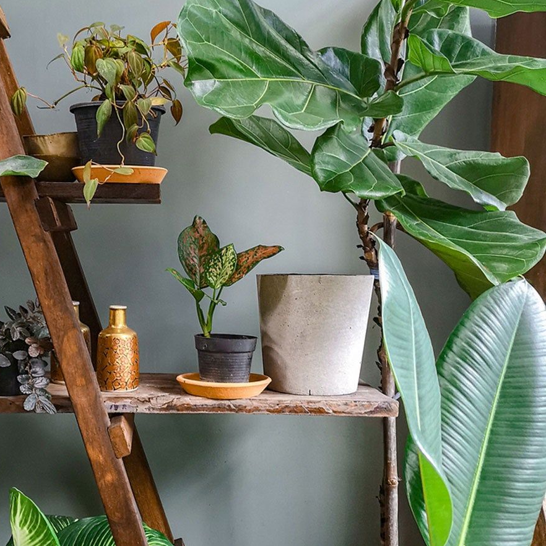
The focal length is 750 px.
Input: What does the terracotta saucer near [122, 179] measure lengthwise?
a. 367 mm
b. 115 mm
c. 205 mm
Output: b
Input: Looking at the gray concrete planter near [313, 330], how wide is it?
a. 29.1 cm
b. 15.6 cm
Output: b
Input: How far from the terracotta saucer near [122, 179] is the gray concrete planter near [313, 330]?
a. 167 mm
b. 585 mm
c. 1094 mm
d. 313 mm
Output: d
